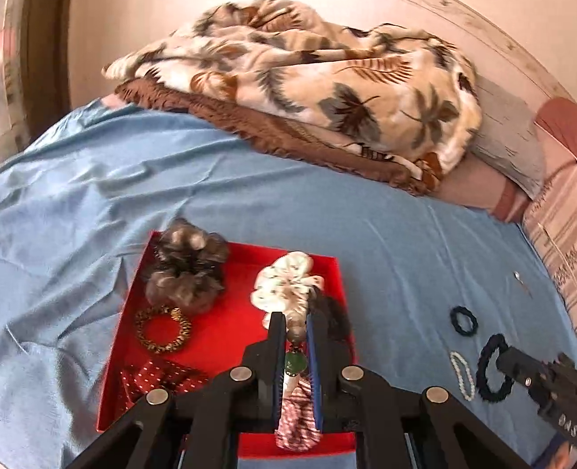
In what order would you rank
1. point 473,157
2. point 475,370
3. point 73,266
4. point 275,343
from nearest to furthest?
point 275,343 < point 73,266 < point 475,370 < point 473,157

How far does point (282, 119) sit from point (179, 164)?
0.23m

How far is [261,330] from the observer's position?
28.1 cm

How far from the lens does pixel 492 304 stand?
1.320 ft

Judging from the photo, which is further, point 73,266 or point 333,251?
point 333,251

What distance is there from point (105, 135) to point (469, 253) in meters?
0.83

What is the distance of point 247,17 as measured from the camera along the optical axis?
1.972 ft

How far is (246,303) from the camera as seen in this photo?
300mm

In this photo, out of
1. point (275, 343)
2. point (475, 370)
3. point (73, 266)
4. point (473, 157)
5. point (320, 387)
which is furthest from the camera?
point (473, 157)

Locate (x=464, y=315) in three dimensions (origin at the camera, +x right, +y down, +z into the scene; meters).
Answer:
(0.294, 0.132, 0.371)

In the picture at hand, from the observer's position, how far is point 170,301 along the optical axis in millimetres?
243

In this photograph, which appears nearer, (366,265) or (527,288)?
(366,265)

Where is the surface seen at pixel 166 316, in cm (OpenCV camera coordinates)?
(-13.1, 8.6, 26.0)

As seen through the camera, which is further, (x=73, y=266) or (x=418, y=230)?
(x=418, y=230)

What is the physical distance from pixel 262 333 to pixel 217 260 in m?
0.09

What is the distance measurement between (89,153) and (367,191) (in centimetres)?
59.4

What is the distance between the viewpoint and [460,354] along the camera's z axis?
31.4 cm

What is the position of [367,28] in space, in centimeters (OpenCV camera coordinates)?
(23.1, -63.1, 62.7)

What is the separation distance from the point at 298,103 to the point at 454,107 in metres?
0.36

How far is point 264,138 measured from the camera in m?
0.57

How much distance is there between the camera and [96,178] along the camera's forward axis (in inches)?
14.76

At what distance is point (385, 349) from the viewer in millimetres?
302

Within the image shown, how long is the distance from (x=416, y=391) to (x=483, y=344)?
0.576 ft
